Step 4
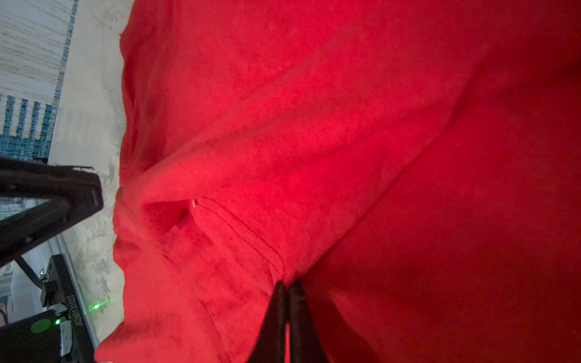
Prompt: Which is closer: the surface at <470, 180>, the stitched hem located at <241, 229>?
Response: the surface at <470, 180>

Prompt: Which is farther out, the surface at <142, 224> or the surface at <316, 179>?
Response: the surface at <142, 224>

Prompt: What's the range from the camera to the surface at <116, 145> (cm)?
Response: 21.3 centimetres

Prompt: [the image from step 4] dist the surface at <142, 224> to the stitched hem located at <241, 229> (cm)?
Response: 6.4 centimetres

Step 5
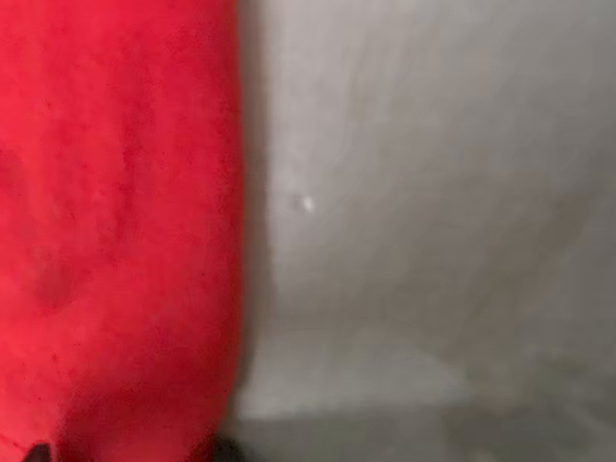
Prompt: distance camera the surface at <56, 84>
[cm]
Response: 7.1 centimetres

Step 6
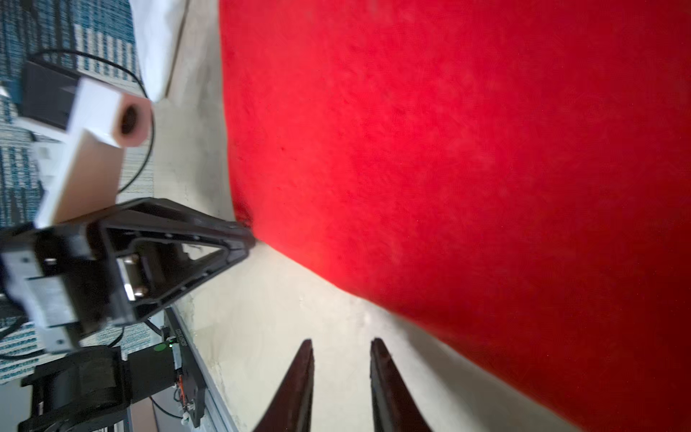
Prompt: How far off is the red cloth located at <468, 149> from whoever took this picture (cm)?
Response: 7.3 centimetres

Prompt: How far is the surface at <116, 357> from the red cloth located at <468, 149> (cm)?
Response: 47.8 centimetres

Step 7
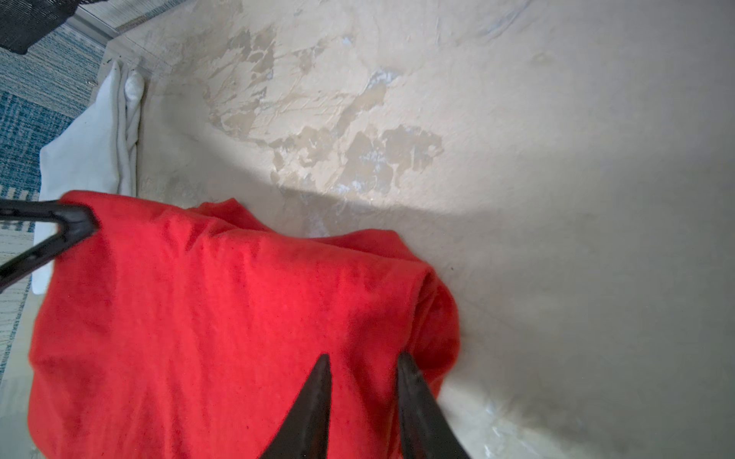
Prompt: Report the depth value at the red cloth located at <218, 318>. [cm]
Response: 15.2 centimetres

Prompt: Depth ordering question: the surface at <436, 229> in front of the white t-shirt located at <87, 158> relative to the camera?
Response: yes

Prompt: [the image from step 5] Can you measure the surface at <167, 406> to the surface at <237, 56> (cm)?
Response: 5.6 centimetres

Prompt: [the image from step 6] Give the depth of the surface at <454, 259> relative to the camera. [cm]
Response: 8.3 centimetres

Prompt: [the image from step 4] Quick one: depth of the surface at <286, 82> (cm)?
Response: 8.7 centimetres

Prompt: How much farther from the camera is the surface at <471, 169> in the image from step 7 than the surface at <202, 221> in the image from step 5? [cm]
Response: 5.1 centimetres

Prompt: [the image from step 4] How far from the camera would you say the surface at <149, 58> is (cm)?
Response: 16.1 centimetres

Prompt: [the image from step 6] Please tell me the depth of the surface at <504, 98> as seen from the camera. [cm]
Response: 6.5 centimetres

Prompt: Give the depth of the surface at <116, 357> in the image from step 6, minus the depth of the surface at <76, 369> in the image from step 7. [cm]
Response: 15.8 centimetres

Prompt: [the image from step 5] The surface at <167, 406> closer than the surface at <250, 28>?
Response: no

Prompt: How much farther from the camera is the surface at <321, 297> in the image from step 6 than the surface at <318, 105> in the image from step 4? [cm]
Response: 5.8 centimetres

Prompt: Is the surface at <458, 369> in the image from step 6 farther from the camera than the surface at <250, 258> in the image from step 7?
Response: no

